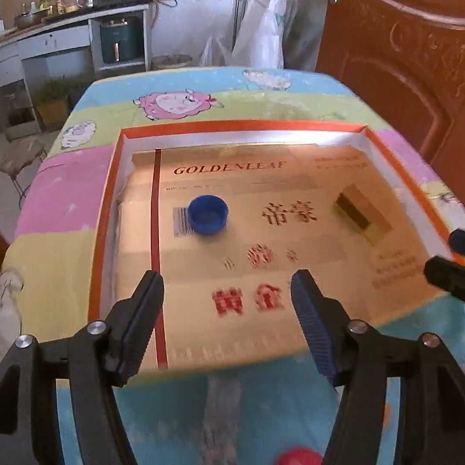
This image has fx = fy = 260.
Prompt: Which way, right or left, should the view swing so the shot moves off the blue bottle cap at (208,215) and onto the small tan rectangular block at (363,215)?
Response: Right

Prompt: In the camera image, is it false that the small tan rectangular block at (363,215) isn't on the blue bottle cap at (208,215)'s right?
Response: Yes

